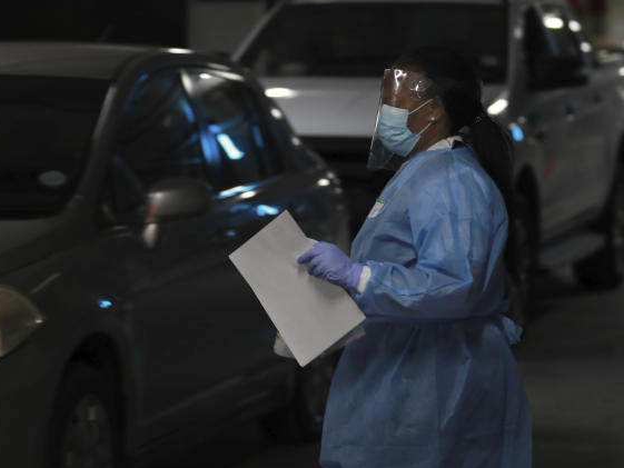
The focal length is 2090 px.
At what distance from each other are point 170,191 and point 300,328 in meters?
2.36

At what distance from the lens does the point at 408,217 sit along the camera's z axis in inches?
190

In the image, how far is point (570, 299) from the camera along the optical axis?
14.3 m

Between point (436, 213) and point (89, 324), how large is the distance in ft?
6.61

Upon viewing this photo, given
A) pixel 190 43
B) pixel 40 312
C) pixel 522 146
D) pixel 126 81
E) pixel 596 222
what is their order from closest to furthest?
pixel 40 312
pixel 126 81
pixel 522 146
pixel 596 222
pixel 190 43

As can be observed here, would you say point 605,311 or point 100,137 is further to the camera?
point 605,311

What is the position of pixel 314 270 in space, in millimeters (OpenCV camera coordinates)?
(5, 83, 4742)

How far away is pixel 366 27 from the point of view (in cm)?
1316

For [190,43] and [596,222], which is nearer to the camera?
[596,222]

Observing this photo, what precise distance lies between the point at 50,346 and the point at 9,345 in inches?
6.4

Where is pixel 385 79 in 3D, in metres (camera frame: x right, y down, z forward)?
(0.18, -0.38, 5.06)

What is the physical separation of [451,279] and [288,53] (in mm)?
8693

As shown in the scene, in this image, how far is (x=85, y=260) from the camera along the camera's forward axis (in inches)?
261

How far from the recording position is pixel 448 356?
16.0ft

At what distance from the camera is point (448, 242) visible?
4.71 m

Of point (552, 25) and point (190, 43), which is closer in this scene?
point (552, 25)

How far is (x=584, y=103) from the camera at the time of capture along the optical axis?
13780 mm

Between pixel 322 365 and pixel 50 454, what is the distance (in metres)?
2.84

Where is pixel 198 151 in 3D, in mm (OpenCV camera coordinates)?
(-428, -311, 7874)

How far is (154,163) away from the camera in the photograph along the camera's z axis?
295 inches

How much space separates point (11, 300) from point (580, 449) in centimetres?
335

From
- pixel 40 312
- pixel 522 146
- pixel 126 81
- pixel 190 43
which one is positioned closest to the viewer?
pixel 40 312

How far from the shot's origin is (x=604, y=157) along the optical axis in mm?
14388
